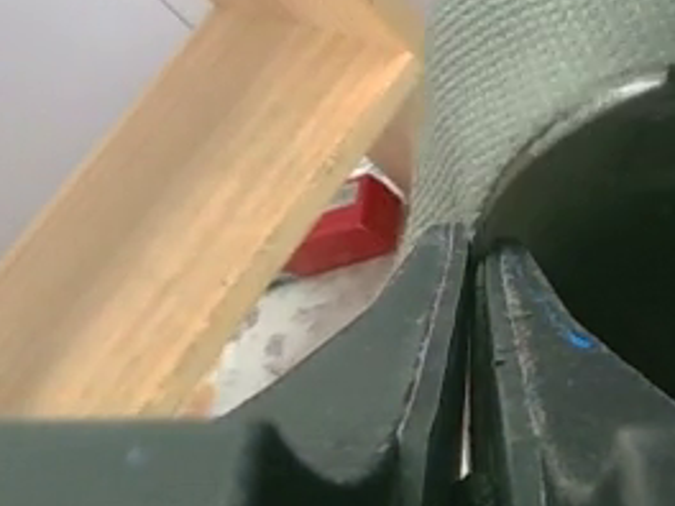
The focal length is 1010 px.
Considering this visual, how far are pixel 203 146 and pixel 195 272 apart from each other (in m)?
0.09

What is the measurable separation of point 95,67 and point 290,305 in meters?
0.25

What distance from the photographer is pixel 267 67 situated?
54.2 cm

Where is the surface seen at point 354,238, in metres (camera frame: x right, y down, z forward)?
(0.013, -0.011, 0.724)

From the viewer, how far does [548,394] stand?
0.09 meters

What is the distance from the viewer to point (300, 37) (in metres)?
0.54

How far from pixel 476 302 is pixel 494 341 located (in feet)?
0.07

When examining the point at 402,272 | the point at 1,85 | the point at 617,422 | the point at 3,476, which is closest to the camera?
the point at 3,476

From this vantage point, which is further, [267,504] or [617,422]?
[617,422]

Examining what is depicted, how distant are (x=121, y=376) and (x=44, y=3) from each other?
1.372 feet

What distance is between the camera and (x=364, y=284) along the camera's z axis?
2.399ft

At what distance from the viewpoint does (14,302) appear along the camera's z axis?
562mm

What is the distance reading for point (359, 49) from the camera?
0.50m

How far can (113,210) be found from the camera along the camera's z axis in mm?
554

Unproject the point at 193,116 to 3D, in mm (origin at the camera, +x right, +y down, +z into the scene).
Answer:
(-78, -75, 560)

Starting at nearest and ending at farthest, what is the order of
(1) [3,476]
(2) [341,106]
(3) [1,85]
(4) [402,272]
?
(1) [3,476] → (4) [402,272] → (2) [341,106] → (3) [1,85]

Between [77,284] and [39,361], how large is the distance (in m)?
0.04

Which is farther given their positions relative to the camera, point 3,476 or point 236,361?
point 236,361

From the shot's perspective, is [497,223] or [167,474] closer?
[167,474]

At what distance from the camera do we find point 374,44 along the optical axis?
19.31 inches

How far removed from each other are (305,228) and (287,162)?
37 millimetres

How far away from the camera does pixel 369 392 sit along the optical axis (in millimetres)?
88

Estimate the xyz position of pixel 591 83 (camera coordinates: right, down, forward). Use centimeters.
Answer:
(3.5, -2.3, 13.4)
